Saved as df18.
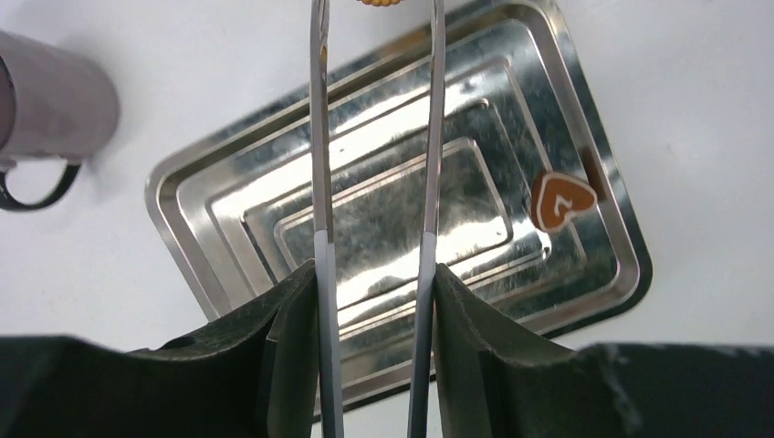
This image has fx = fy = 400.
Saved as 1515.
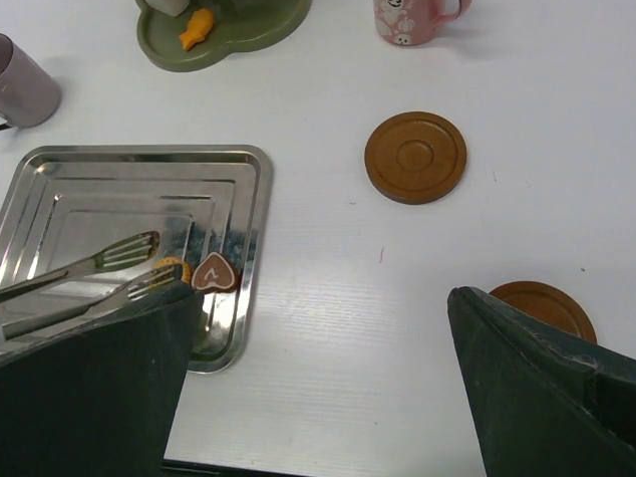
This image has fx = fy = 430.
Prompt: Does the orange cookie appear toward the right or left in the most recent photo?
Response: left

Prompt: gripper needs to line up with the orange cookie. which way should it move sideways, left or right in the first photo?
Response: right

